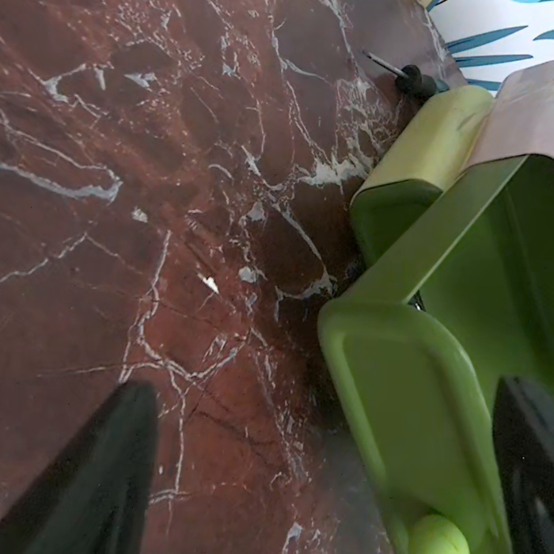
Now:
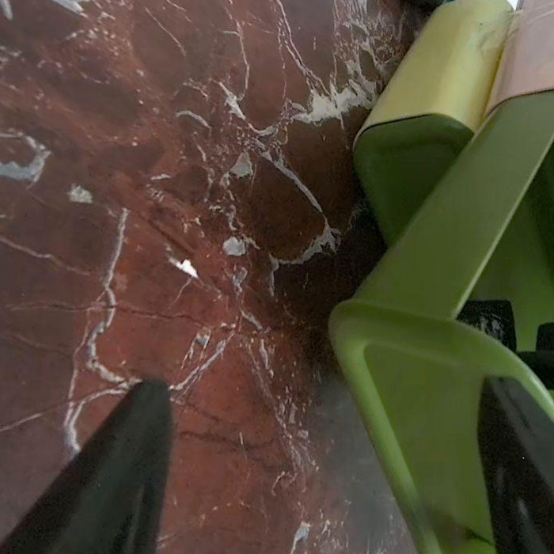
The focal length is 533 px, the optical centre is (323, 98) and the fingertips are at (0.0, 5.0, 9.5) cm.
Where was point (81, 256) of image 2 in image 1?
[138, 259]
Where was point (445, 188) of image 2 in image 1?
[413, 228]
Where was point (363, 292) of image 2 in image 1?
[343, 297]
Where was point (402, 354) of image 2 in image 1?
[370, 339]
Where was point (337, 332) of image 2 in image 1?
[323, 330]
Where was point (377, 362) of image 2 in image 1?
[353, 351]
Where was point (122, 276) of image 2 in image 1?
[164, 280]
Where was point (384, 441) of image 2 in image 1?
[359, 428]
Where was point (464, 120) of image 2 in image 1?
[439, 184]
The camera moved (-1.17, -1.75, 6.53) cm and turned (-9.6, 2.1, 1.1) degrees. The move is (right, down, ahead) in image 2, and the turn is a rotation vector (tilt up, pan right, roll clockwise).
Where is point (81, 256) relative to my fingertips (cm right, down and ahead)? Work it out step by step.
Match in image 1: (138, 259)
Lens distortion: small
Without the rotation = (138, 259) rotated by (9.6, -2.1, -1.1) degrees = (125, 170)
Shift in y = 170 - 256 = -86 px
Pixels from centre = 170 - 98 = 72 px
Depth = (focal length * move down - pixels from centre * move ahead) / shift = (533 * (-1.75) - 72 * 6.53) / (-86) = (-932.75 - 470.16) / (-86) = -1402.91 / (-86) = 16.3 cm
Right of the camera: about -7.4 cm
Down from the camera: about 4.5 cm
Offset = (right, down, depth) - fingertips = (-7.4, 4.5, 16.3) - (0.0, 5.0, 9.5) = (-7.4, -0.5, 6.8) cm
Between the fingers? no
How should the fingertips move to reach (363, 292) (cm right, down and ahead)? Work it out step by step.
Match in image 1: (343, 297)
Lens distortion: small
Without the rotation = (343, 297) rotated by (9.6, -2.1, -1.1) degrees = (326, 200)
Shift in y = 200 - 292 = -92 px
Pixels from centre = 200 - 98 = 102 px
Depth = (focal length * move down - pixels from centre * move ahead) / shift = (533 * (-1.75) - 102 * 6.53) / (-92) = (-932.75 - 666.06) / (-92) = -1598.81 / (-92) = 17.4 cm
Right of the camera: about 1.3 cm
Down from the camera: about 5.9 cm
Offset = (right, down, depth) - fingertips = (1.3, 5.9, 17.4) - (0.0, 5.0, 9.5) = (1.3, 0.9, 7.9) cm
Between the fingers? no
